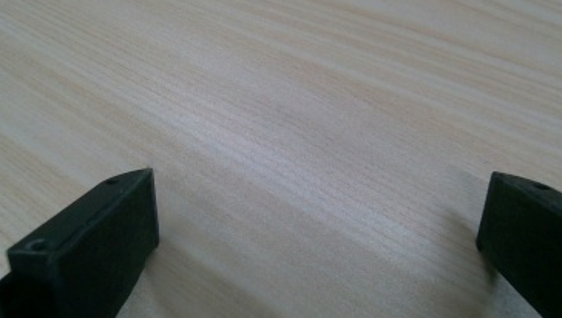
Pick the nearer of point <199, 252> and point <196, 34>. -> point <199, 252>
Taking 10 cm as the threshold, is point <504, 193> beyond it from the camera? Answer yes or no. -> no
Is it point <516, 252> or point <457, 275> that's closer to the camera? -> point <516, 252>
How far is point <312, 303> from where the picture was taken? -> about 9.2 cm
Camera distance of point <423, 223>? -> about 10.1 cm
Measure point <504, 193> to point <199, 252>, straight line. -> about 8.0 cm
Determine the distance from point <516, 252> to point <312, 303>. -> about 5.1 cm
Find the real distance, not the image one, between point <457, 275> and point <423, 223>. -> about 1.7 cm
